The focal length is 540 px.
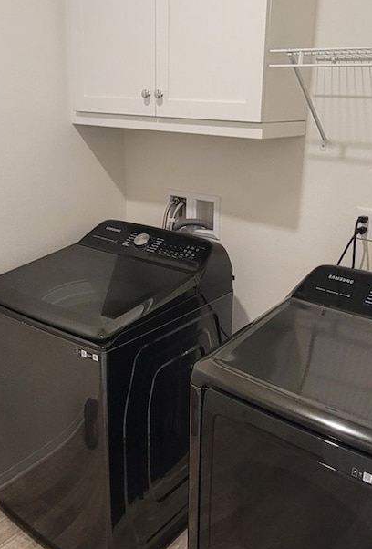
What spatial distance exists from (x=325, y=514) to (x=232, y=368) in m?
0.36

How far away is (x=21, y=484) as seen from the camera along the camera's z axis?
1.86 meters

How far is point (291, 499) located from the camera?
3.73ft

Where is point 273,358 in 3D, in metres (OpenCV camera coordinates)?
(0.21, 0.20, 1.28)

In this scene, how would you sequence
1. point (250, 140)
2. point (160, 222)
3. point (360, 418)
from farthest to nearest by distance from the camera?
point (160, 222) → point (250, 140) → point (360, 418)

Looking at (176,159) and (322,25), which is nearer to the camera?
(322,25)

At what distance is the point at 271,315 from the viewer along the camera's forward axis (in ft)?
4.97

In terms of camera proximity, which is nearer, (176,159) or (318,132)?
(318,132)

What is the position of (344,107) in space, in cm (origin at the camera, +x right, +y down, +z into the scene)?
(49, -51, 168)

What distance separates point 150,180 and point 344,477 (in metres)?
1.52

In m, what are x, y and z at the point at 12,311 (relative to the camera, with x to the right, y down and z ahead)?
(-0.53, 0.11, 1.67)

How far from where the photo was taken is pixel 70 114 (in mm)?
2047

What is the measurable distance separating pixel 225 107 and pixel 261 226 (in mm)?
499

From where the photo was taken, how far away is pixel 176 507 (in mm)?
1861

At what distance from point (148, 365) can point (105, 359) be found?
0.19 m

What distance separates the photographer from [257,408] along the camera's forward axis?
114 centimetres

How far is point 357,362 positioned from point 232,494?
0.43 meters

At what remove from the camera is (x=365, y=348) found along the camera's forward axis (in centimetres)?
133

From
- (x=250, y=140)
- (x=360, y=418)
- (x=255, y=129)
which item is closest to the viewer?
(x=360, y=418)

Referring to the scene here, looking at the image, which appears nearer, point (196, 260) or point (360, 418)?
point (360, 418)

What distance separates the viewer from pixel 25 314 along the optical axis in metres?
1.62

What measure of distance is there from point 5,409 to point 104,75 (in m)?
1.17

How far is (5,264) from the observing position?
1.94m
